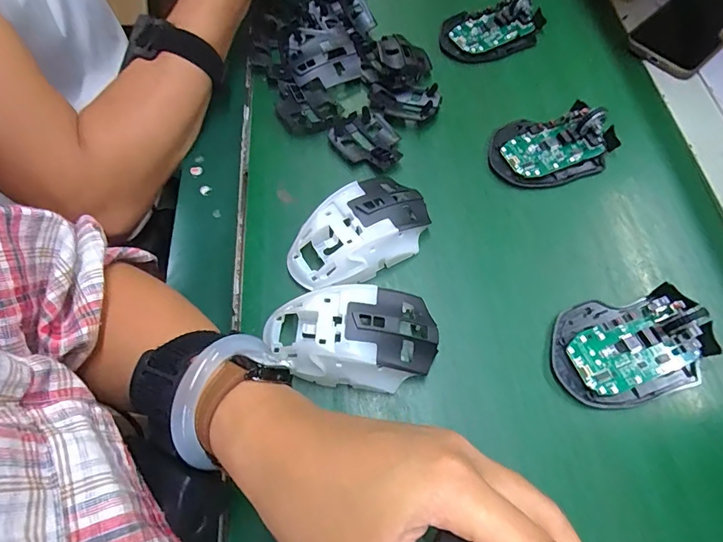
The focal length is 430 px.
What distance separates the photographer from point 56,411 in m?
0.181

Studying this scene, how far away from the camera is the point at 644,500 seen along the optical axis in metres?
0.259

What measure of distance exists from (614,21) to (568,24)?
0.060 metres

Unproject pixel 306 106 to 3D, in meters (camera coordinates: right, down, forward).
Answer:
(-0.050, -0.151, 0.394)

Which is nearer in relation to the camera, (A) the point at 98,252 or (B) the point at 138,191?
(A) the point at 98,252

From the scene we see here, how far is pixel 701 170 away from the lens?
1.250 ft

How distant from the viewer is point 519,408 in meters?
0.282

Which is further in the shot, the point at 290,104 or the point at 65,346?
the point at 290,104

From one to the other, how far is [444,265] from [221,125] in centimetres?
22.5

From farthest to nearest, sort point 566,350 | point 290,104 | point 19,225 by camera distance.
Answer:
point 290,104
point 566,350
point 19,225

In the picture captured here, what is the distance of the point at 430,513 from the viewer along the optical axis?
14.7 cm

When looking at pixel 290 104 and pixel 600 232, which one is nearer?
pixel 600 232

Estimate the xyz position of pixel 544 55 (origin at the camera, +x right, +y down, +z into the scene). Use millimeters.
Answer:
(183, -216, 429)

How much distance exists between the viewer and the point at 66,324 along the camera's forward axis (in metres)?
0.228

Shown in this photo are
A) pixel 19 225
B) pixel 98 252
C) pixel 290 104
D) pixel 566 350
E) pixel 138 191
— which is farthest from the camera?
pixel 290 104

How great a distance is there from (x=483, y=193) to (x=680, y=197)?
16.9 centimetres

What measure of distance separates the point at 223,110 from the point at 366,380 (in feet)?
0.857

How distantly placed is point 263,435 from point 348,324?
0.349 ft

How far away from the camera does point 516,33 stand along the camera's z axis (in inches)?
17.35

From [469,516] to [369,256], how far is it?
0.189 m

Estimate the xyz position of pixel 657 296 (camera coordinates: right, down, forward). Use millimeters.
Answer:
(215, 18, 312)

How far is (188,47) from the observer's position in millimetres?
336

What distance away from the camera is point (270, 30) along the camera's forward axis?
1.389 ft
